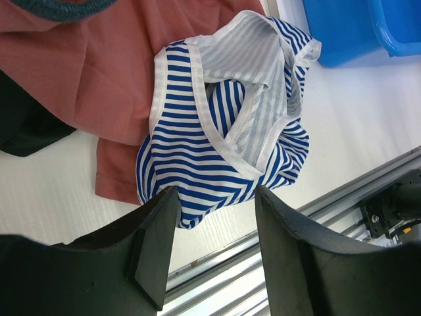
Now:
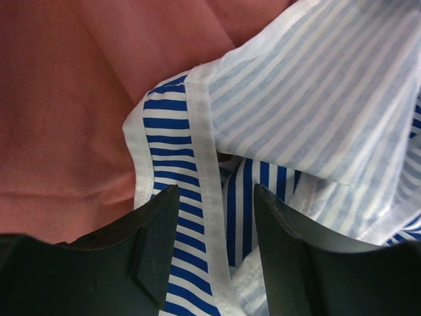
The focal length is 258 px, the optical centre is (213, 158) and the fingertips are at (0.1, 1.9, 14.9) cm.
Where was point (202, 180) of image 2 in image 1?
[196, 95]
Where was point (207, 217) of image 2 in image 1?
[201, 116]
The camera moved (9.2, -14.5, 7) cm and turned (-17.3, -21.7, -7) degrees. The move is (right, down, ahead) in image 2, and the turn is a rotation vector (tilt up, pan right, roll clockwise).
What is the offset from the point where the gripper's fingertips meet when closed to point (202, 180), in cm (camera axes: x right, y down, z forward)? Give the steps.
Match in image 1: (196, 95)
Lens distortion: small
Corrected for the turn = (196, 95) rotated by (17.3, 21.7, 7) degrees = (317, 0)
Parallax in y = 0 - 180 = -180 px
Pixels from centre = 0 - 158 = -158 px
Depth = (focal length × move down - pixels from centre × move ahead) / parallax = (258 × (-14.5) - (-158) × 7) / (-180) = (-3741 - (-1106)) / (-180) = -2635 / (-180) = 14.6 cm
Right of the camera = (x - centre x) × depth / focal length = (202 - 213) × 14.6 / 258 = -0.6 cm
Down from the camera = (y - centre y) × depth / focal length = (180 - 158) × 14.6 / 258 = 1.2 cm
Offset = (right, down, depth) - fingertips = (-0.6, 1.2, 14.6) - (0.1, 1.9, 14.9) = (-0.7, -0.7, -0.3) cm
Between the fingers? yes
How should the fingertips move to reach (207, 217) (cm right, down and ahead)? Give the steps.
Match in image 1: (201, 116)
Lens distortion: small
Corrected for the turn = (201, 116) rotated by (17.3, 21.7, 7) degrees = (319, 28)
Parallax in y = 28 - 217 = -189 px
Pixels from centre = 28 - 158 = -130 px
Depth = (focal length × move down - pixels from centre × move ahead) / parallax = (258 × (-14.5) - (-130) × 7) / (-189) = (-3741 - (-910)) / (-189) = -2831 / (-189) = 15.0 cm
Right of the camera = (x - centre x) × depth / focal length = (207 - 213) × 15.0 / 258 = -0.3 cm
Down from the camera = (y - centre y) × depth / focal length = (217 - 158) × 15.0 / 258 = 3.4 cm
Offset = (right, down, depth) - fingertips = (-0.3, 3.4, 15.0) - (0.1, 1.9, 14.9) = (-0.4, 1.5, 0.1) cm
Between the fingers? maybe
